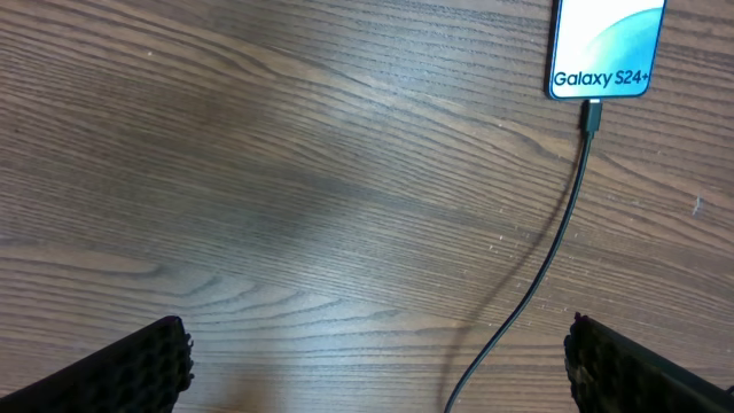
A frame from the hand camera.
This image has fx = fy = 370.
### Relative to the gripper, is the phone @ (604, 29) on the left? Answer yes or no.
no

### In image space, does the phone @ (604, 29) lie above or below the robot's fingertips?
above

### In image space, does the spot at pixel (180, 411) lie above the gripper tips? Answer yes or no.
no

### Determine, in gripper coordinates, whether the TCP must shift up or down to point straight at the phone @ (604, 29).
up

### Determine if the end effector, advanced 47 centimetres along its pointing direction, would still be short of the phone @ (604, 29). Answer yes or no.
no

